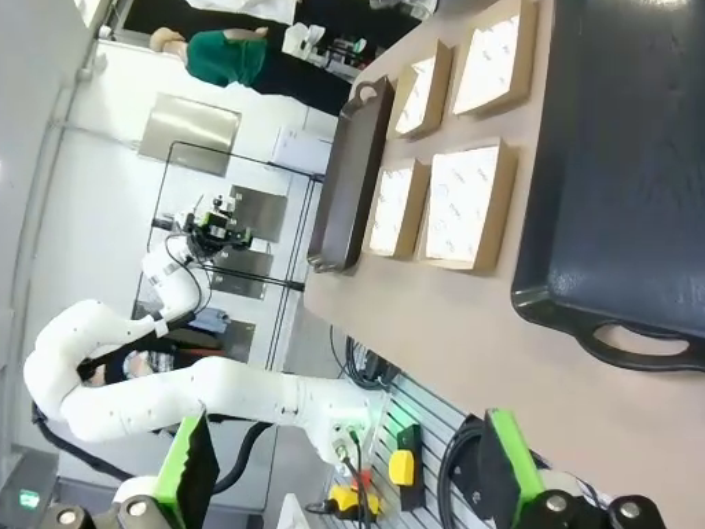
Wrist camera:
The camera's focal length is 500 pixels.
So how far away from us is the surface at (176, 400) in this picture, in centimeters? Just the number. 89.6
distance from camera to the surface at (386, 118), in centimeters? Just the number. 89.7
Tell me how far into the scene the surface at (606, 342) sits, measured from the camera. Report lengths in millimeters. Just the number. 337
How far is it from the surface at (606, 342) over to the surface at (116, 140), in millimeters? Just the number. 3983
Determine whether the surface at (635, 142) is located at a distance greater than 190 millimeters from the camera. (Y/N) Y
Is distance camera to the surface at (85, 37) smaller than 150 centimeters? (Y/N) N
